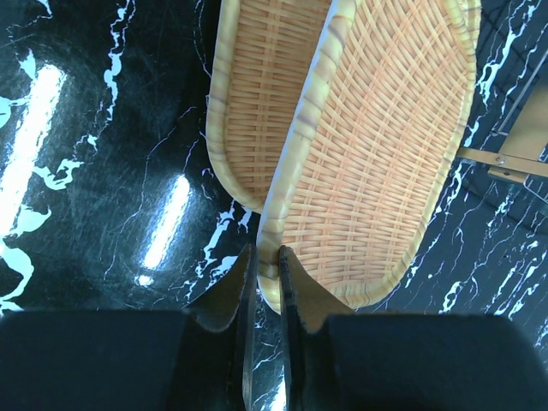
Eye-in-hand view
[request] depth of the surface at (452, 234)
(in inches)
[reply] 14.4 in
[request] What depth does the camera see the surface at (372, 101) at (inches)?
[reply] 7.6 in
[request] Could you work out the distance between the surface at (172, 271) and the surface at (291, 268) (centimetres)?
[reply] 15.9 cm
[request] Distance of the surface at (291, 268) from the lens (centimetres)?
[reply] 10.9 cm
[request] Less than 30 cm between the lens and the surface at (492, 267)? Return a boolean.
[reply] False
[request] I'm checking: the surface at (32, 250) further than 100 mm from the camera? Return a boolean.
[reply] True
